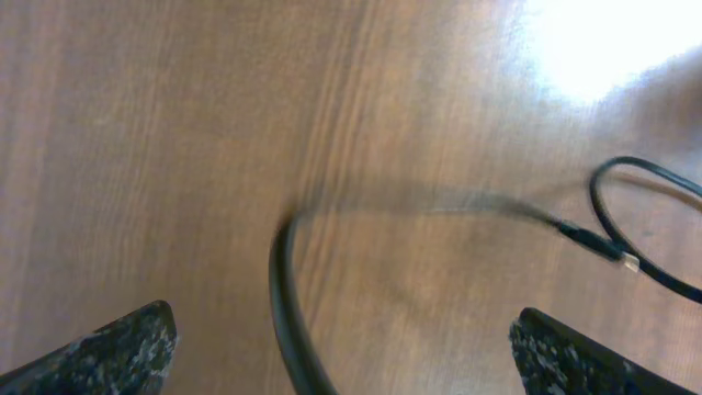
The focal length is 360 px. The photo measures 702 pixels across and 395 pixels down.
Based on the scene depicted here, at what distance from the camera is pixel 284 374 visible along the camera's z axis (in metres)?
0.301

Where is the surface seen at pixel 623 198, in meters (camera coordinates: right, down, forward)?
(0.209, 0.000, 0.272)

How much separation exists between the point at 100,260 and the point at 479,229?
33.4cm

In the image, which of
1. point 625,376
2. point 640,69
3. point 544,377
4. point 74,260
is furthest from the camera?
point 74,260

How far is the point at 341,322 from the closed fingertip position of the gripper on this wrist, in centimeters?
21.2

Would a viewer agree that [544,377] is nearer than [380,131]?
Yes

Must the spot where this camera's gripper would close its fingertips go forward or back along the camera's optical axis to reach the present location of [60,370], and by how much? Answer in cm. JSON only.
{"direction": "back", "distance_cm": 3.6}

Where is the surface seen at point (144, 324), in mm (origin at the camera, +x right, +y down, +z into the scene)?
(-47, 28, 80)

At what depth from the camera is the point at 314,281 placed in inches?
11.73

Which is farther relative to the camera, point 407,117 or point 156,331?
point 407,117

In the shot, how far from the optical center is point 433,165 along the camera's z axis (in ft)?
0.941

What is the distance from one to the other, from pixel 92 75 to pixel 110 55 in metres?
0.025

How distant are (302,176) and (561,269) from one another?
21.9cm

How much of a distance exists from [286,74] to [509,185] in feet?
0.669

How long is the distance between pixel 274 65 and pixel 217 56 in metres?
0.052

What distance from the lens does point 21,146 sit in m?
0.329

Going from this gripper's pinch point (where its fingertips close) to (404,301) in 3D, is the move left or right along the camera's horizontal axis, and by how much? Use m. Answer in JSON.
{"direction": "right", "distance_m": 0.043}

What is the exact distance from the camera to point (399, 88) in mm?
290

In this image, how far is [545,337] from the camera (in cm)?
8.3

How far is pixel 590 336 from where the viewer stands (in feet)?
0.900

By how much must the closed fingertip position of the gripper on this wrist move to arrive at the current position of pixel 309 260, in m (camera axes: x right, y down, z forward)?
(-0.034, 0.018, 0.203)

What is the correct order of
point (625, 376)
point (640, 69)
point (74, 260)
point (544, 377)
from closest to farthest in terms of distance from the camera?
point (625, 376), point (544, 377), point (640, 69), point (74, 260)

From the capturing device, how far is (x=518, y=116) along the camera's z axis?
0.918ft

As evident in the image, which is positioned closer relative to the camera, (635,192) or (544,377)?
(544,377)

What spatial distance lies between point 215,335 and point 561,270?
0.291 m

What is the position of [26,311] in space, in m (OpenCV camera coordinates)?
(-0.303, 0.105, 0.329)

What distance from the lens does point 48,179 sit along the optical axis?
0.326 meters
